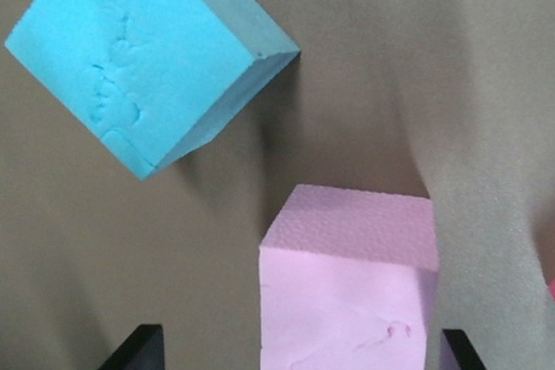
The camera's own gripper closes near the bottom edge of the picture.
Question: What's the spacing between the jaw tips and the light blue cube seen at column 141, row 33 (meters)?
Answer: 0.118

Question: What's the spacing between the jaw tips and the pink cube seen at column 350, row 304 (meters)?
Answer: 0.026

